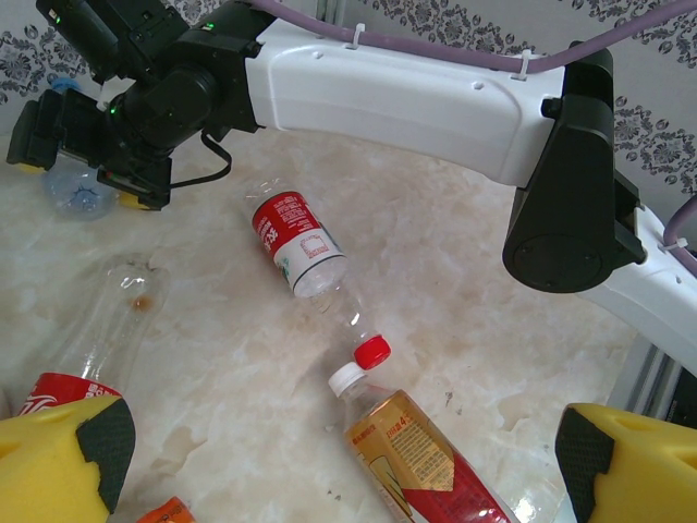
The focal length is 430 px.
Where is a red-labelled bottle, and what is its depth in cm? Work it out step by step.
Location: (93, 364)
Endpoints: (72, 330), (133, 363)
Size in the image = √((133 - 72)² + (363 - 330)²) = 69 px
Real size ≈ 5.8 cm
Distance = focal length · real size / size in the image = 430 · 5.8 / 69 = 36.1 cm
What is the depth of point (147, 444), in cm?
34.8
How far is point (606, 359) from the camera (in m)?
0.465
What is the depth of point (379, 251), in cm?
49.5
